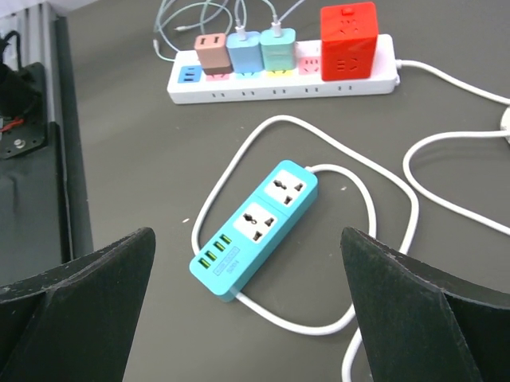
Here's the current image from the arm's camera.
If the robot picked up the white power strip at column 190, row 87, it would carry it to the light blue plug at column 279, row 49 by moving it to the right in the frame.
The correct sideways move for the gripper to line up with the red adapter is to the right.
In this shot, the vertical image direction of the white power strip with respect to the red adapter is down.
